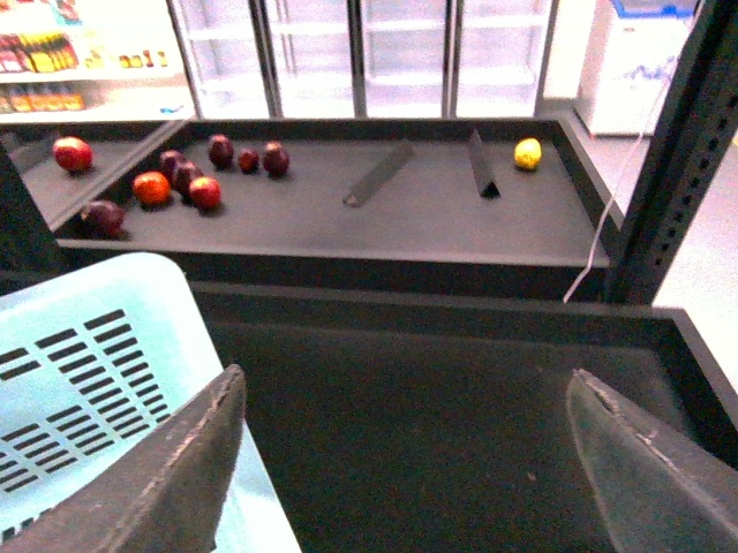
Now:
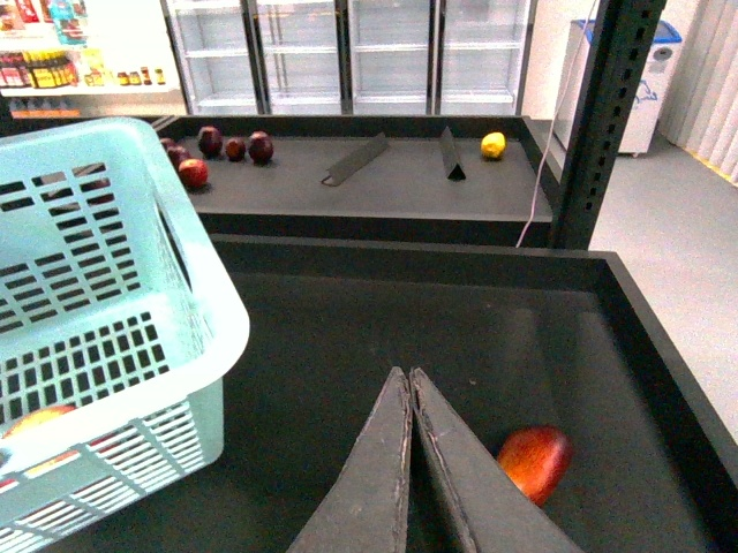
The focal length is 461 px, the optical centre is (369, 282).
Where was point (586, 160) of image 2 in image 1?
[659, 213]
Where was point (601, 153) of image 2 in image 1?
[679, 208]
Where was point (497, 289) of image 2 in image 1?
[548, 347]
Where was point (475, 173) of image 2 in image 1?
[510, 188]
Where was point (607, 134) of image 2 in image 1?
[688, 188]
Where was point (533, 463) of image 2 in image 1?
out of view
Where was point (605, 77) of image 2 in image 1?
[693, 125]
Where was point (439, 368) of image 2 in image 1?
[492, 456]
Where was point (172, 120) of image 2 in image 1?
[179, 126]
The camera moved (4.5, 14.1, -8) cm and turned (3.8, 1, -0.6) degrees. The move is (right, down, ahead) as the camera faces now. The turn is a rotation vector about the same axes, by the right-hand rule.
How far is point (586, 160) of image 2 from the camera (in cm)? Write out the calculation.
Same point in image 1: (659, 213)
Lens distortion: small
Without the rotation = (659, 213) rotated by (-3.8, -1, 0.6) degrees = (646, 247)
Disparity in y = 247 - 160 = 87 px
Pixels from centre = 247 - 282 = -35 px
Depth = (focal length * move down - pixels from centre * move ahead) / disparity = (461 * 14.1 - (-35) * (-8)) / 87 = (6500.1 - 280) / 87 = 6220.1 / 87 = 71.5 cm
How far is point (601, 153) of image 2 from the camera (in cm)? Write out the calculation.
Same point in image 1: (679, 208)
Lens distortion: small
Without the rotation = (679, 208) rotated by (-3.8, -1, 0.6) degrees = (666, 243)
Disparity in y = 243 - 153 = 90 px
Pixels from centre = 243 - 282 = -39 px
Depth = (focal length * move down - pixels from centre * move ahead) / disparity = (461 * 14.1 - (-39) * (-8)) / 90 = (6500.1 - 312) / 90 = 6188.1 / 90 = 68.8 cm
